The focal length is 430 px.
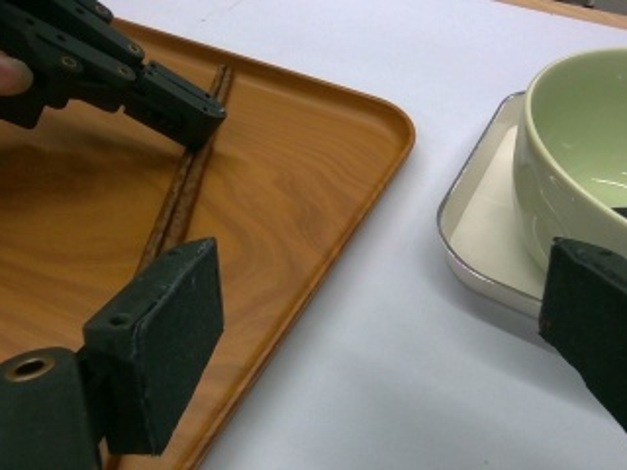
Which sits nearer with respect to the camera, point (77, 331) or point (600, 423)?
point (600, 423)

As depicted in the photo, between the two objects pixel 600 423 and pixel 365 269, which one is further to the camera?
pixel 365 269

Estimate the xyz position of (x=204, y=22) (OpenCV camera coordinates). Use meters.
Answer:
(-0.084, -0.166, 0.337)

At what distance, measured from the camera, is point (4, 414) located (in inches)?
2.18

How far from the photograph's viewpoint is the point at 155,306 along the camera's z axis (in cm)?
7.1

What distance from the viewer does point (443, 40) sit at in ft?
1.032

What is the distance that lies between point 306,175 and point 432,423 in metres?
0.126

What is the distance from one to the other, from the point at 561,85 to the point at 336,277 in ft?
0.392

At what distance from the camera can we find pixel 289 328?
0.497ft

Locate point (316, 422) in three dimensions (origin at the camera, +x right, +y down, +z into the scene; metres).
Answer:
(0.001, 0.061, 0.140)

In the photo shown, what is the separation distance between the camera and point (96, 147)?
23.0 centimetres

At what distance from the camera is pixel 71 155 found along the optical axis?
0.743 ft

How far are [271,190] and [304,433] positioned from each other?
0.363ft

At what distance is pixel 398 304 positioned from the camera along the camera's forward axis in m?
0.168

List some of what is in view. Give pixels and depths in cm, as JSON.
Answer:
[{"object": "green bowl", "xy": [616, 126], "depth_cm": 17.9}, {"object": "metal dish", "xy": [484, 243], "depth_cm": 18.2}]

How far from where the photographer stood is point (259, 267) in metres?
0.177

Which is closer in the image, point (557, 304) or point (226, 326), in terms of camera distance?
point (557, 304)

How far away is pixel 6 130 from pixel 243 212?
0.490 ft
